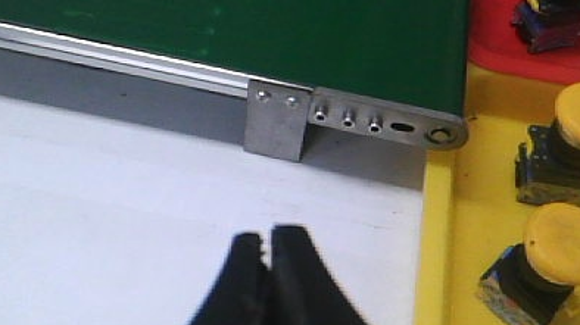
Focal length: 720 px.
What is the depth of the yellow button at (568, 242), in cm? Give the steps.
Actual size ≈ 3.5 cm
Endpoints: (568, 205), (568, 284)
Size in the image = 284 - 205 = 79 px
Depth = focal length · actual size / size in the image = 720 · 3.5 / 79 = 31.9 cm
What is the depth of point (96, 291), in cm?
37.2
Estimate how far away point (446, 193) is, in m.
0.390
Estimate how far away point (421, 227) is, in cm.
38.1
